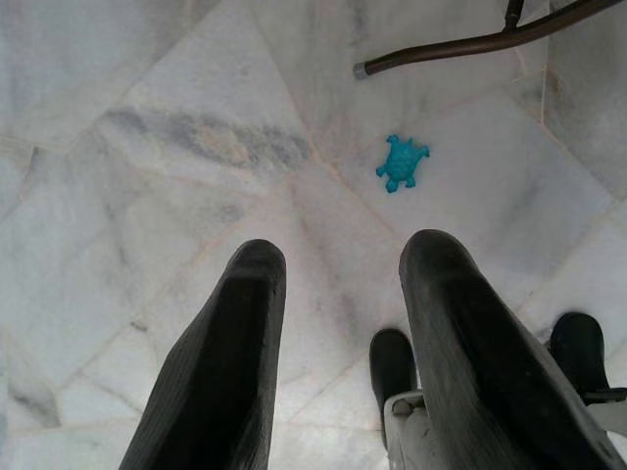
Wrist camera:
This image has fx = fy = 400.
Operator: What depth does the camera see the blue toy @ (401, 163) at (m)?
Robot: 0.652 meters
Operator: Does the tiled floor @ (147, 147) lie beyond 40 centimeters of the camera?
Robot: Yes
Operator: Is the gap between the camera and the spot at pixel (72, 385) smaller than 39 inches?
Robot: Yes
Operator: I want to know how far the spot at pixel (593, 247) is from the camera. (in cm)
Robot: 62.0 centimeters
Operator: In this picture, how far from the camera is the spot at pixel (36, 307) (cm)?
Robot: 71.8 centimeters
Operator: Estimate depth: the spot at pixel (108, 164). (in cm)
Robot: 73.3 centimeters
